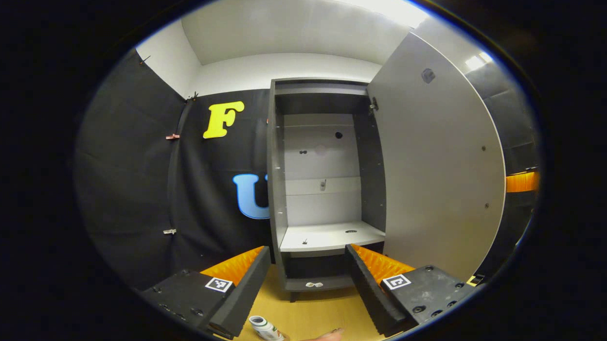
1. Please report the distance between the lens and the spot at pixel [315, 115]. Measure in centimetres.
approx. 77.3 cm
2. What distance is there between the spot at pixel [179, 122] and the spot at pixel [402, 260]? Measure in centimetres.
approx. 157.5 cm
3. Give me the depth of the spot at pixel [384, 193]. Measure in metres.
approx. 0.466 m
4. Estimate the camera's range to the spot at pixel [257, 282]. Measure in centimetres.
approx. 9.2 cm
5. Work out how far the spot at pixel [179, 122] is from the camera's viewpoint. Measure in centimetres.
approx. 90.0 cm
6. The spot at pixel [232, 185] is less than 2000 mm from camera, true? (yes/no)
yes
